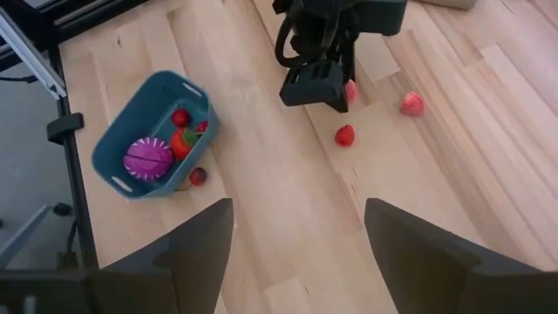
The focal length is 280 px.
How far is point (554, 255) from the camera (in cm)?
29.2
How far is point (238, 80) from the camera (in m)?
0.41
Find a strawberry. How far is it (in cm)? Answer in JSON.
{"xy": [345, 132], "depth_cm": 34.6}
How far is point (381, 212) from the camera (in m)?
0.09
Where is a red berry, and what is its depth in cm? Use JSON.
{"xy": [198, 174], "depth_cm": 36.2}
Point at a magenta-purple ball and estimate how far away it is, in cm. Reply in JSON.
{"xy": [148, 158], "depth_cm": 34.9}
